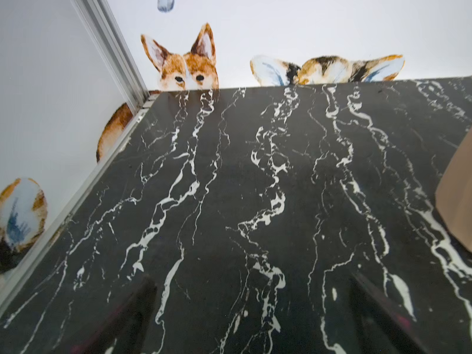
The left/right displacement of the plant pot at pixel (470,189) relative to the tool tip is 167 millimeters to the right.
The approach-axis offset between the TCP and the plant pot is 68 millimeters.
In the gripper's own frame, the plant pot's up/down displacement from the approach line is 8 millimeters up.
